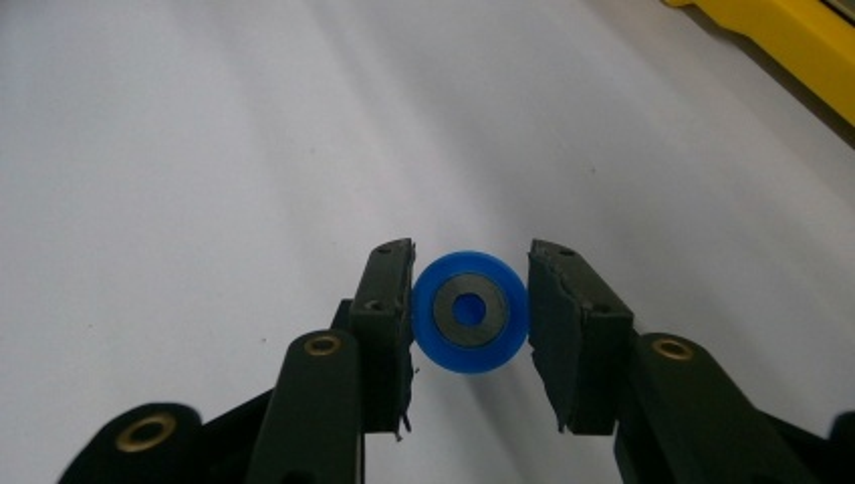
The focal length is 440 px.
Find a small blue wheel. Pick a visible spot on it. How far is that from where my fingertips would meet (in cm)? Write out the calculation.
Where the fingertips would meet: pixel (461, 267), depth ≈ 11.2 cm
Small blue wheel: pixel (470, 297), depth ≈ 8.9 cm
Ahead = object depth − fingertip depth = 8.9 − 11.2 = -2.3 cm
Right of the fingertips ≈ 0.0 cm
Down from the fingertips ≈ 0.5 cm
Distance = √(ahead² + right² + down²) = √((-2.3)² + 0.0² + 0.5²) = 2.4 cm
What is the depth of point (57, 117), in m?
0.193
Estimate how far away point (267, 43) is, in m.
0.196
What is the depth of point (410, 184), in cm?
16.0
